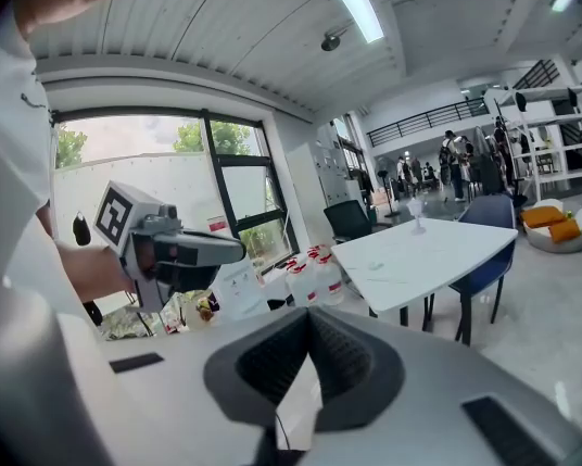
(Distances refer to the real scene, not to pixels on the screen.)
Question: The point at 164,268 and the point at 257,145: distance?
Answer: 261.3 cm

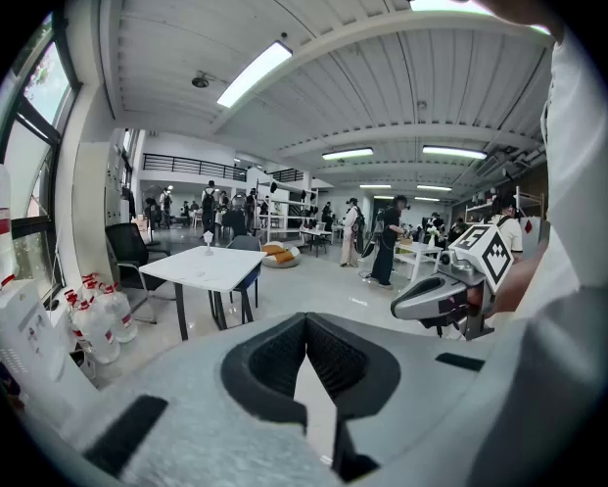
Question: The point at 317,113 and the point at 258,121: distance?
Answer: 115.6 cm

